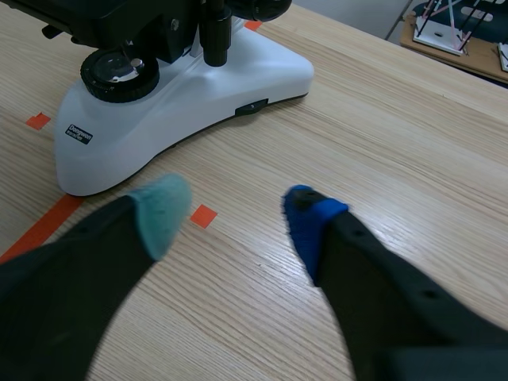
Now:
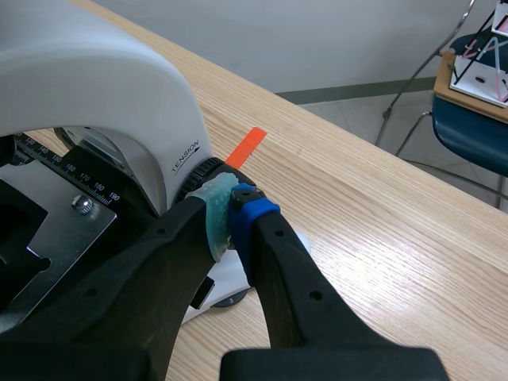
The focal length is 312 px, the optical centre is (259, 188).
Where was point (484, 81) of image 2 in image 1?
[442, 35]
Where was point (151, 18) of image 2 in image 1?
out of view
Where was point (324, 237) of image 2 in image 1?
[319, 81]
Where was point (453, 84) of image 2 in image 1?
[416, 37]
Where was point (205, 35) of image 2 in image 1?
out of view
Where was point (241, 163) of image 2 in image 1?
hidden
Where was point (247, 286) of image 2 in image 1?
[265, 93]
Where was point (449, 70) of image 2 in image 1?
[412, 27]
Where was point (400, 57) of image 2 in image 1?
[368, 29]
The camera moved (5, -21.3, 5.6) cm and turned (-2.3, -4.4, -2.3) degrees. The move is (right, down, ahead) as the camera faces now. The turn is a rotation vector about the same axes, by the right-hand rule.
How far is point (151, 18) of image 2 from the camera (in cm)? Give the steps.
In image 1: out of view, so can't triangulate
Estimated depth ≈ 89.8 cm
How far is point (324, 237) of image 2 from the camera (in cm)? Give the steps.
In image 1: (319, 81)
Lens distortion: small
Corrected for the turn = (319, 81) rotated by (2.3, 4.4, 2.3) degrees = (350, 68)
Shift in y = 68 - 237 = -169 px
Pixels from centre = 68 - 188 = -120 px
Depth = (focal length * move down - pixels from centre * move ahead) / shift = (312 * (-21.3) - (-120) * 5.6) / (-169) = (-6645.6 - (-672)) / (-169) = -5973.6 / (-169) = 35.3 cm
